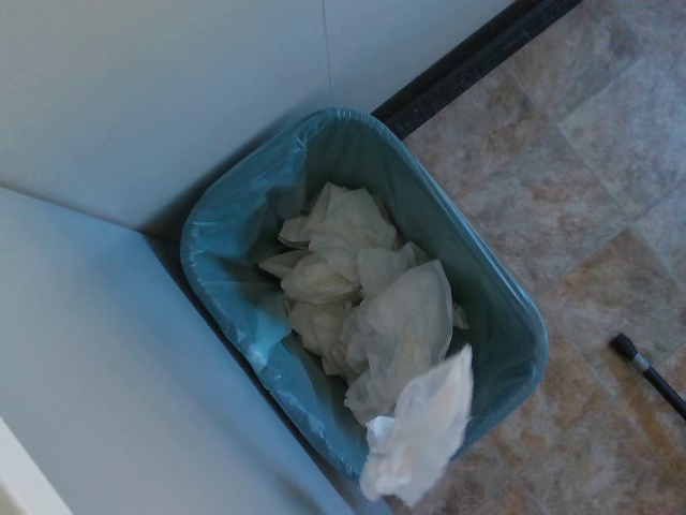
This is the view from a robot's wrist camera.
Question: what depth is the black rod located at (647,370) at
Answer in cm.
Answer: 99.9 centimeters.

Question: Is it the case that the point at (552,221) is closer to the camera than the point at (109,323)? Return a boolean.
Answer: False

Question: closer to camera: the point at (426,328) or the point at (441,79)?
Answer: The point at (426,328) is closer to the camera.

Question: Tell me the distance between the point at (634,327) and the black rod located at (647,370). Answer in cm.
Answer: About 6.9 centimeters apart.

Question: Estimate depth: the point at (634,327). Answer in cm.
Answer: About 102.1 centimeters.

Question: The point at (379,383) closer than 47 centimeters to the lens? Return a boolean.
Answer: False

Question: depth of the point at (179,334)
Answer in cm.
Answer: 57.8 centimeters.

